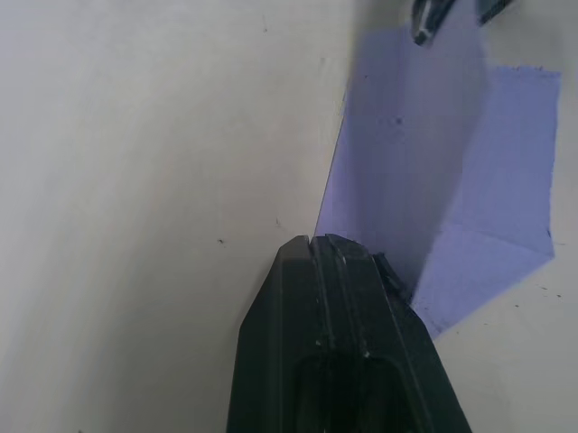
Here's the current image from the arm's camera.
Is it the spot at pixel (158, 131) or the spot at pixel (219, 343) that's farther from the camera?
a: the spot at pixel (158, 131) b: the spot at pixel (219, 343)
a: the spot at pixel (158, 131)
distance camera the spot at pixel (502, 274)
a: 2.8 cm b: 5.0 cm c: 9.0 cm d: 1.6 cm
c: 9.0 cm
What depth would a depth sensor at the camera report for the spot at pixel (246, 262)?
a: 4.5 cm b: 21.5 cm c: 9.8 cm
c: 9.8 cm
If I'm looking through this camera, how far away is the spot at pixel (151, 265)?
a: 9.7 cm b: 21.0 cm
a: 9.7 cm
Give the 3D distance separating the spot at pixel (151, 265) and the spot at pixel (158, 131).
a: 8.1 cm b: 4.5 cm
b: 4.5 cm
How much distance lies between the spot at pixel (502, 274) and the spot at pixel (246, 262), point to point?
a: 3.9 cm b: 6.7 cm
b: 6.7 cm
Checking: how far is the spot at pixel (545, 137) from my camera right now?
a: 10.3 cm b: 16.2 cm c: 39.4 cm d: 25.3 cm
a: 10.3 cm
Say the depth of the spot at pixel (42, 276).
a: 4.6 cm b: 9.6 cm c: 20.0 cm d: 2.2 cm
b: 9.6 cm
